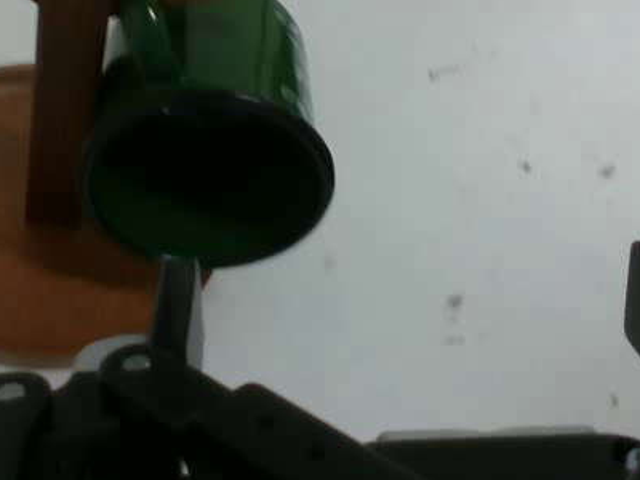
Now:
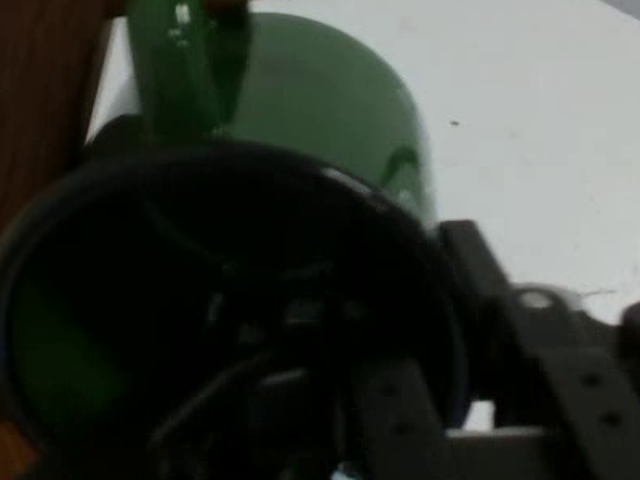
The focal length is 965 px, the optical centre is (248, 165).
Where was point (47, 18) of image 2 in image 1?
[79, 31]
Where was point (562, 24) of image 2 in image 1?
out of view
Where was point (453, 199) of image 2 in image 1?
[342, 17]
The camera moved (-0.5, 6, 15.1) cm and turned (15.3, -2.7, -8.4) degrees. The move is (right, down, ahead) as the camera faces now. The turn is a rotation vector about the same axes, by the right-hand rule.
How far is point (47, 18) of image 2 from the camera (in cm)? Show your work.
Match in image 1: (79, 31)
Lens distortion: small
With the camera's turn undone = (79, 31) rotated by (-15.3, 2.7, 8.4) degrees = (129, 270)
Parallax in y = 270 − 18 = 252 px
Pixels from centre = 270 − 165 = 105 px
Depth = (focal length × move down − pixels from centre × move ahead) ÷ parallax = (965 × 6 − 105 × 15.1) ÷ 252 = (5790 − 1585.5) ÷ 252 = 4204.5 ÷ 252 = 16.7 cm
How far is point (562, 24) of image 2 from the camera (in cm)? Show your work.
Match in image 1: out of view, so can't triangulate
Depth by eye ≈ 56.2 cm
